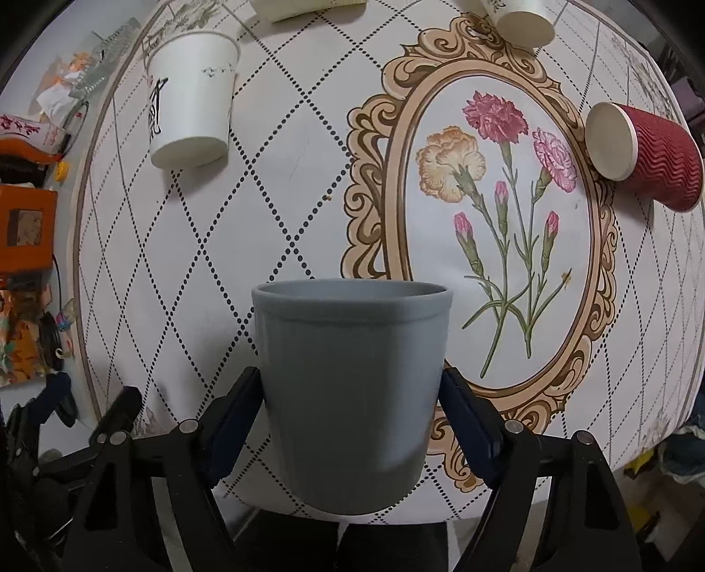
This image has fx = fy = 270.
the depth at the spot at x=234, y=486? [mm] Answer in JSON.
=> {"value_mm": 188}
Please give distance of the spot at x=438, y=199 from the spot at x=419, y=513. [mm] Answer in JSON.
=> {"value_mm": 244}
In this picture, how far from the camera is the spot at x=419, y=513? [mm] Answer in JSON.
=> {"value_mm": 172}
